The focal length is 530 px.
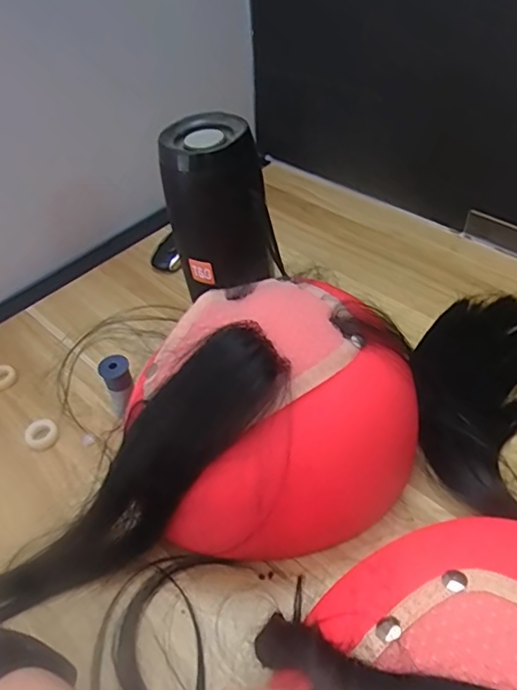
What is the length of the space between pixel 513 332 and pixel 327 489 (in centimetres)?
25.4

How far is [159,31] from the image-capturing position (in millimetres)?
412

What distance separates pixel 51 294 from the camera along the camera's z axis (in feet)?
1.724

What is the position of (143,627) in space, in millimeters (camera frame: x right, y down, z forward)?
(-66, 163, 308)

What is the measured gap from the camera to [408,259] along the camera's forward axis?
52.0 centimetres

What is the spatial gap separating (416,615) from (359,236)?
1.336ft

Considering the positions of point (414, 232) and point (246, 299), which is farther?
point (414, 232)

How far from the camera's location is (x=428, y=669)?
18.4 centimetres

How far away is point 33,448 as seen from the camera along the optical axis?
0.397m

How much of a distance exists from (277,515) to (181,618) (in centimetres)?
9.2

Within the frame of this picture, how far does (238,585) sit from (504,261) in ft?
1.256

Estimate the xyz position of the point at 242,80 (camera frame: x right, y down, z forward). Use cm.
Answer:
(-1.8, -29.7, 59.6)

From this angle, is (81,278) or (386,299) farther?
(81,278)

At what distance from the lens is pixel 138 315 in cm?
49.6

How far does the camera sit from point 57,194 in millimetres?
429

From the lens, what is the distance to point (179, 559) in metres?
0.332

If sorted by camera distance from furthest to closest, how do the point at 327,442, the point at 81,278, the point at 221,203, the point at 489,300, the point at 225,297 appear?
the point at 81,278 > the point at 489,300 > the point at 221,203 > the point at 225,297 > the point at 327,442

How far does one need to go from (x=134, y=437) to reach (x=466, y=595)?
17.8 centimetres

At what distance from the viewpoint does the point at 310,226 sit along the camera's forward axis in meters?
0.542

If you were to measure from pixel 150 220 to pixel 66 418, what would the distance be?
0.260 metres

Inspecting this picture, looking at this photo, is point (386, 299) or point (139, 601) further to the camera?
point (386, 299)

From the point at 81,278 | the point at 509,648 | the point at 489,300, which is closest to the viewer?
the point at 509,648

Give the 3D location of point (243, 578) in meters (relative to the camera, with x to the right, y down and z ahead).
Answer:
(-0.009, 0.142, 0.324)
